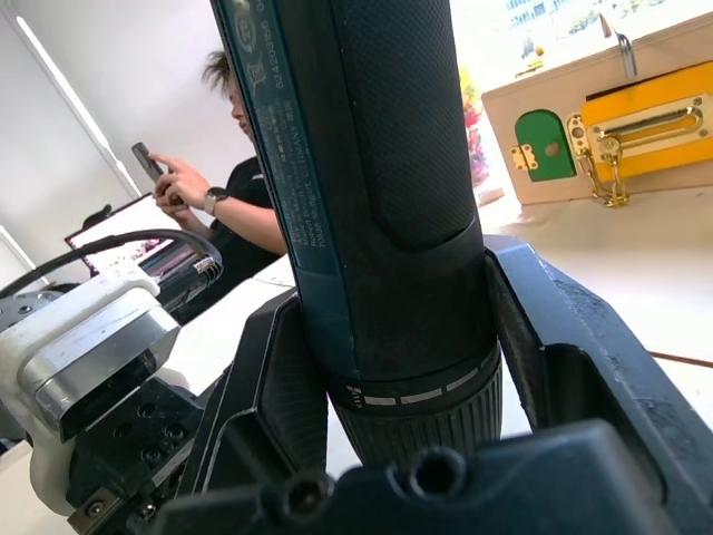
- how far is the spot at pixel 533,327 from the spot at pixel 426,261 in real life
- Somewhere around 1.9cm.
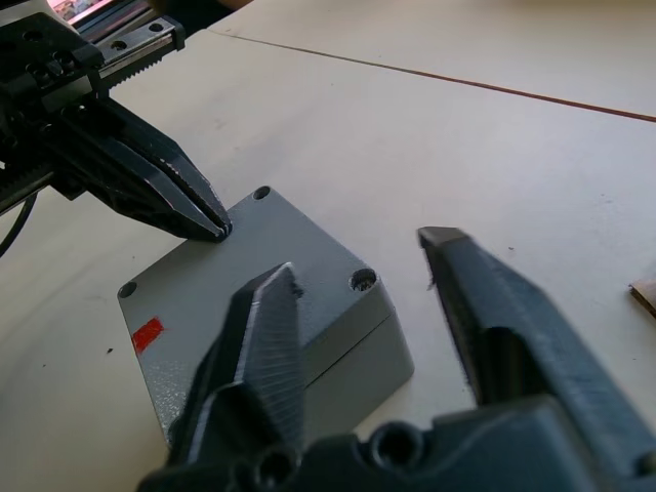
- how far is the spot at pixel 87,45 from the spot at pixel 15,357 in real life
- Somewhere around 19.7cm.
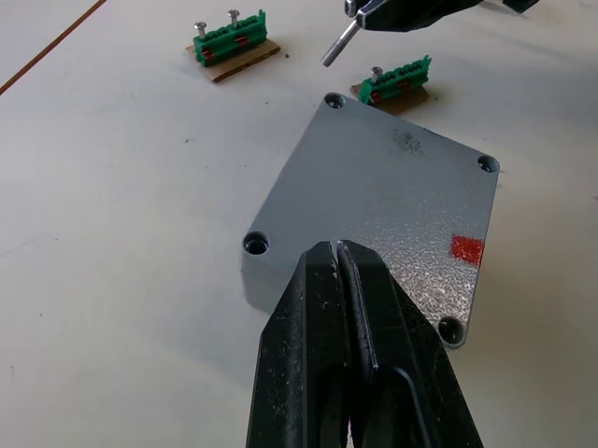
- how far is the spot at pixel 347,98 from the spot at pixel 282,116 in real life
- Somewhere around 6.9cm.
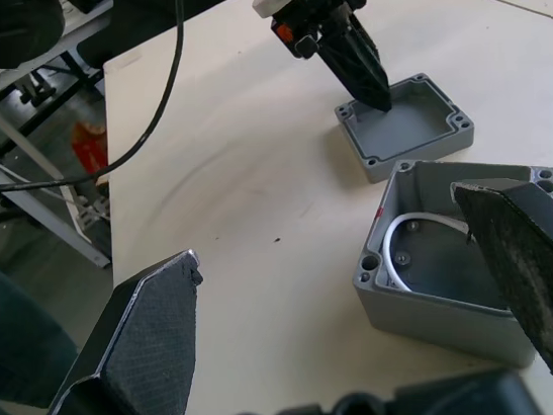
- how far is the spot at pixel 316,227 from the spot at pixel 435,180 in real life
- Somewhere around 7.6cm.
